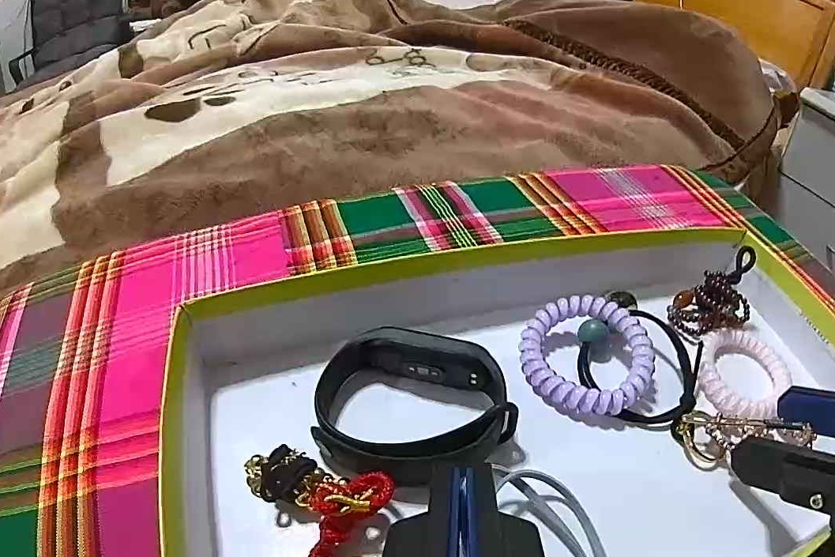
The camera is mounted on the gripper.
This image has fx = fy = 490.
**At what distance from the camera does the jewelry at pixel (552, 389) appear?**
about 17.5 centimeters

**Let's figure out how wide the jewelry at pixel (552, 389) is.**
about 5.3 centimeters

**Which is the closer of the two, the tray or the brown blanket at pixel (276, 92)?**
the tray

**The brown blanket at pixel (276, 92) is how far from the jewelry at pixel (552, 389)?**
about 58.0 centimeters

